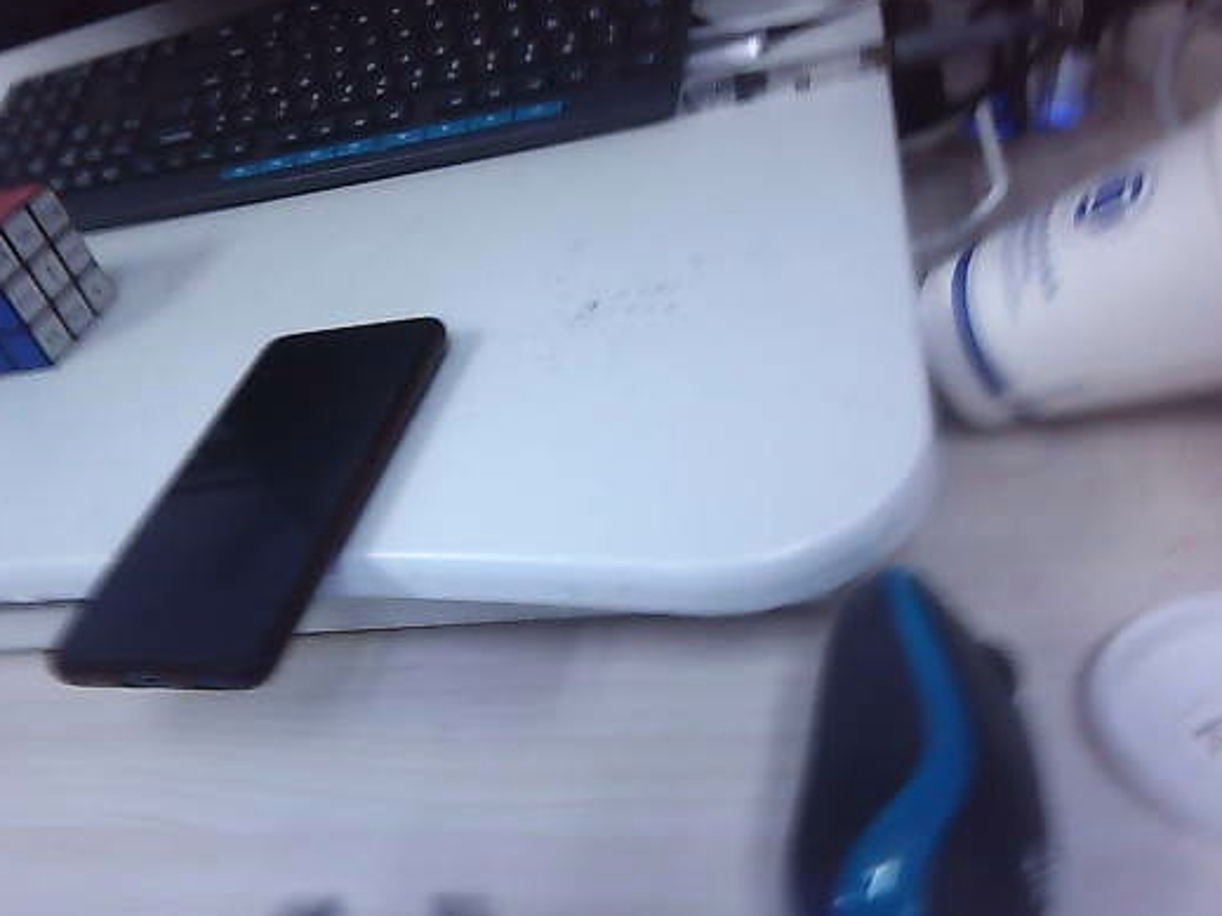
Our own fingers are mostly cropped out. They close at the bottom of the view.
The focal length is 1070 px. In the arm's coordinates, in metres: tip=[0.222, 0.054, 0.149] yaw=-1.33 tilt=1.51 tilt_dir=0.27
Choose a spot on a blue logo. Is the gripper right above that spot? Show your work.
Blue logo: at (1117, 196)
Going straight down, the gripper lands: below the picture
Error right in the picture ≈ 0.151 m
Error up in the picture ≈ 0.216 m
Picture right, in the arm's axes = (cos(yaw), sin(yaw)) = (cos(-1.33), sin(-1.33)) = (0.238, -0.971)
Picture up, in the arm's axes = (-sin(yaw), cos(yaw)) = (0.971, 0.238)
Move = error right · picture right + error up · picture up = 0.151 · (0.238, -0.971) + 0.216 · (0.971, 0.238) = (0.246, -0.095) m
Target = tip + move = (0.222, 0.054) + (0.246, -0.095) = (0.468, -0.041) m
Length of the move = √(0.246² + (-0.095)²) = 0.264 m
Lined up (within 0.02 m)? 0.264 ≥ 0.02, so no
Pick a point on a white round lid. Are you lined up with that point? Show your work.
White round lid: at (1164, 674)
Going straight down, the gripper lands: below the picture
Error right in the picture ≈ 0.124 m
Error up in the picture ≈ 0.127 m
Picture right, in the arm's axes = (cos(yaw), sin(yaw)) = (cos(-1.33), sin(-1.33)) = (0.238, -0.971)
Picture up, in the arm's axes = (-sin(yaw), cos(yaw)) = (0.971, 0.238)
Move = error right · picture right + error up · picture up = 0.124 · (0.238, -0.971) + 0.127 · (0.971, 0.238) = (0.153, -0.090) m
Target = tip + move = (0.222, 0.054) + (0.153, -0.090) = (0.375, -0.036) m
Length of the move = √(0.153² + (-0.090)²) = 0.178 m
Lined up (within 0.02 m)? 0.178 ≥ 0.02, so no
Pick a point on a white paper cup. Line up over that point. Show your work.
White paper cup: at (1096, 302)
Going straight down, the gripper lands: below the picture
Error right in the picture ≈ 0.139 m
Error up in the picture ≈ 0.203 m
Picture right, in the arm's axes = (cos(yaw), sin(yaw)) = (cos(-1.33), sin(-1.33)) = (0.238, -0.971)
Picture up, in the arm's axes = (-sin(yaw), cos(yaw)) = (0.971, 0.238)
Move = error right · picture right + error up · picture up = 0.139 · (0.238, -0.971) + 0.203 · (0.971, 0.238) = (0.230, -0.087) m
Target = tip + move = (0.222, 0.054) + (0.230, -0.087) = (0.452, -0.033) m
Length of the move = √(0.230² + (-0.087)²) = 0.246 m
Lined up before moving (within 0.02 m)? 0.246 ≥ 0.02, so no
